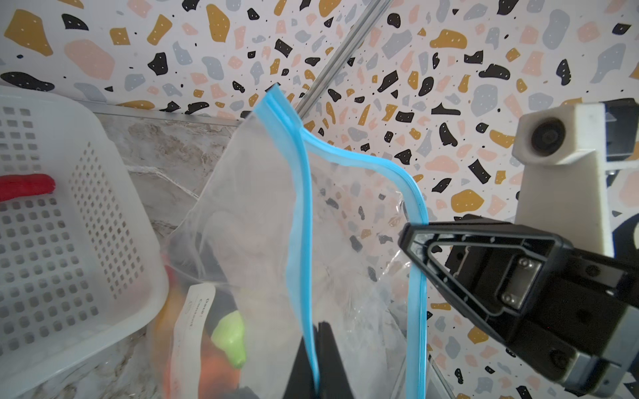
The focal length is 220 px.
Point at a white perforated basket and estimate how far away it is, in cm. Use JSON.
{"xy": [52, 241], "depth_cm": 26.8}
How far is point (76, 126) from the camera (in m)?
0.270
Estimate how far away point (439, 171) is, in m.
0.578
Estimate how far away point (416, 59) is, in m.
0.553
